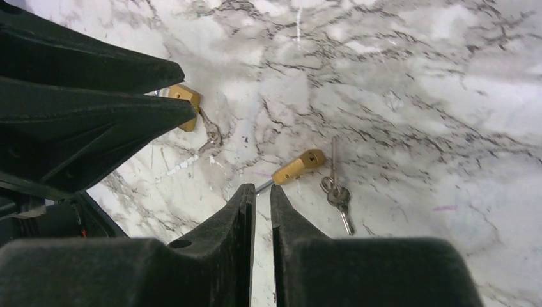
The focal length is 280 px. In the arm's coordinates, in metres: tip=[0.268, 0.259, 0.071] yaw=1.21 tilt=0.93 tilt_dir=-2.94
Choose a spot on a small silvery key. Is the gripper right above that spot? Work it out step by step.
Small silvery key: pixel (337, 192)
Going straight down, the gripper lands at: (300, 177)
Offset right in the picture ~ 0.018 m
Offset up in the picture ~ -0.011 m
Picture right, in the arm's axes = (cos(yaw), sin(yaw)) = (cos(1.21), sin(1.21)) = (0.353, 0.936)
Picture up, in the arm's axes = (-sin(yaw), cos(yaw)) = (-0.936, 0.353)
Move = offset right * picture right + offset up * picture up = 0.018 * (0.353, 0.936) + (-0.011) * (-0.936, 0.353) = (0.017, 0.013) m
New position = tip + move = (0.268, 0.259) + (0.017, 0.013) = (0.285, 0.272) m
Length of the move = sqrt(0.017**2 + 0.013**2) = 0.021 m
Lined up (within 0.02 m)? 0.021 >= 0.02, so no
